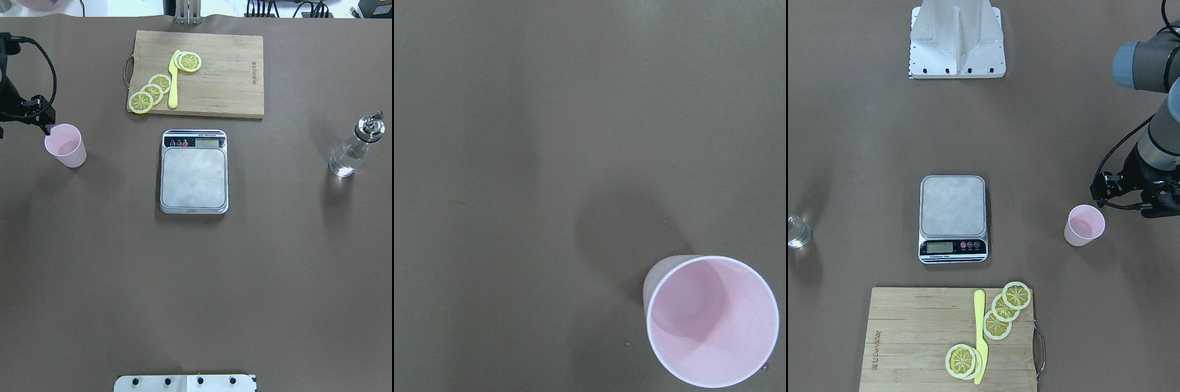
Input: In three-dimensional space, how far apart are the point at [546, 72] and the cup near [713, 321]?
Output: Estimated: 234 millimetres.
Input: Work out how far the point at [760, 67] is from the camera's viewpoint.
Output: Approximately 312 millimetres.
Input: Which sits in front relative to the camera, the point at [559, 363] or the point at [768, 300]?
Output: The point at [768, 300] is closer.
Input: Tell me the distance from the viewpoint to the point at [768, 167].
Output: 309 millimetres or so.
